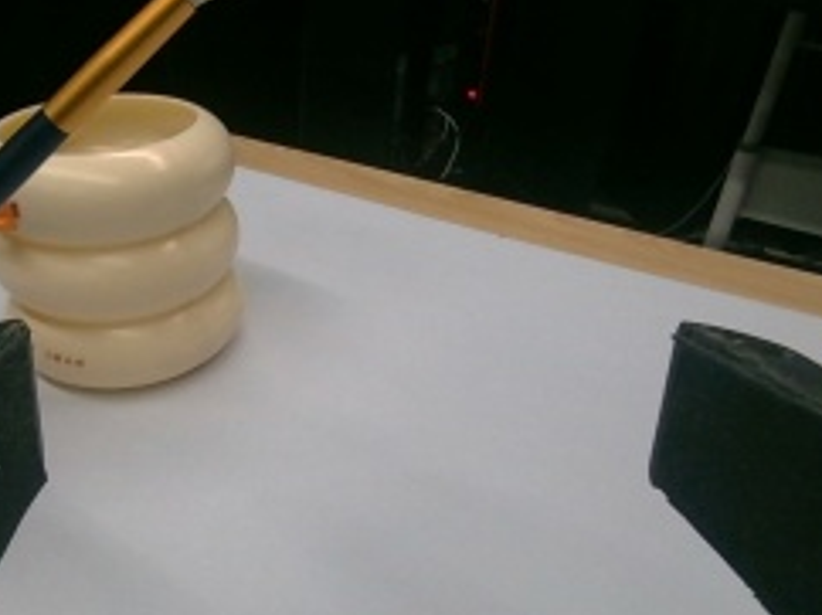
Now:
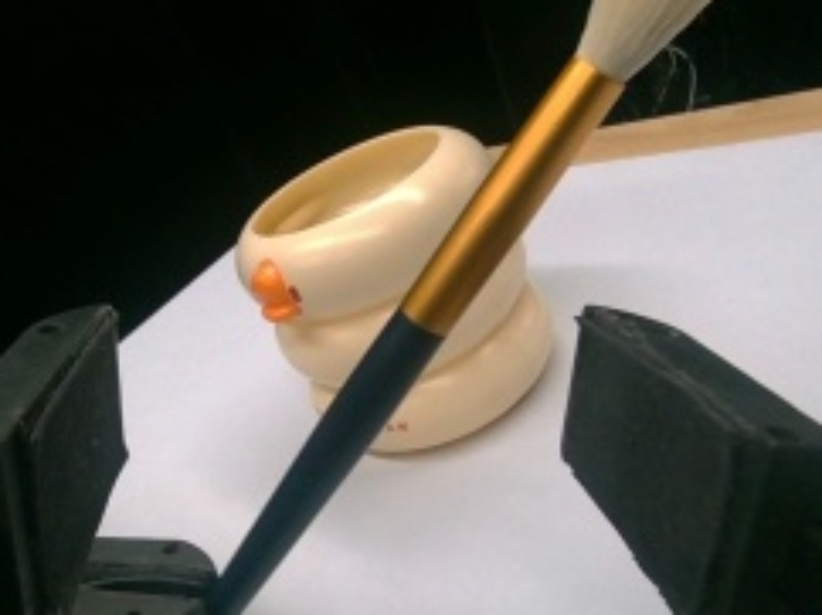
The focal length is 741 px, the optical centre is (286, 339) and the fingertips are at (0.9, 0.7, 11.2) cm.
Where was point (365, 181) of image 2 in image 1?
[118, 130]
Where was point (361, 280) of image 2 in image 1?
[84, 219]
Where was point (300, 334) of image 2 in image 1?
[11, 249]
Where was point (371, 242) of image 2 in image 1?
[104, 189]
